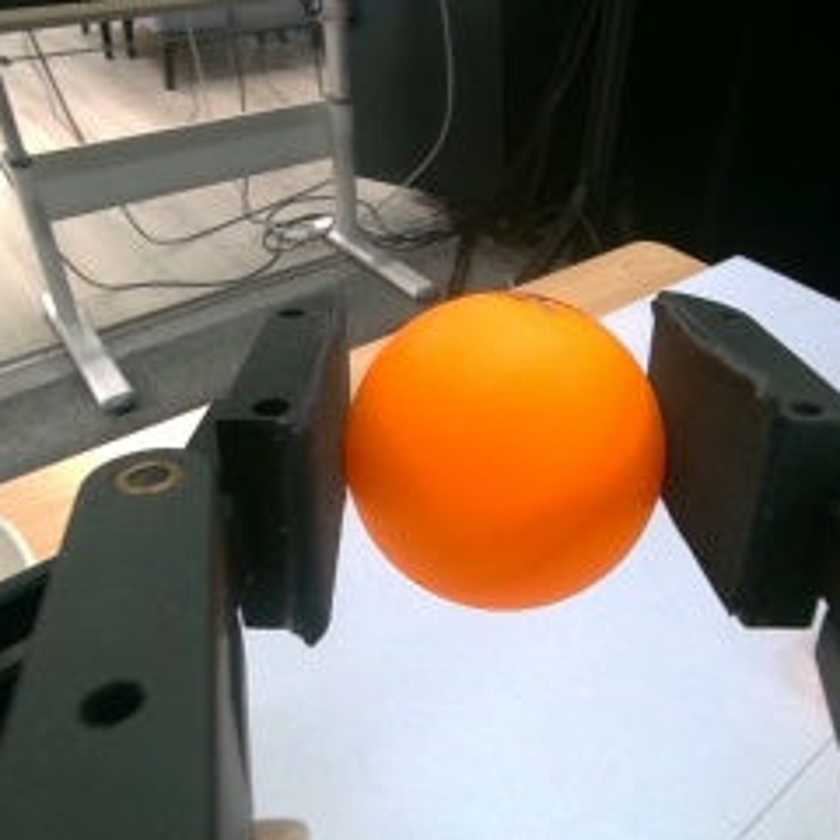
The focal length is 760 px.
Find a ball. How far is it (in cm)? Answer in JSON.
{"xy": [505, 453], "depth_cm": 9.4}
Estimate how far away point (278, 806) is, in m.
0.29
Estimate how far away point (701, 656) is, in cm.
35.5
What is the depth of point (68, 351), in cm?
172.3
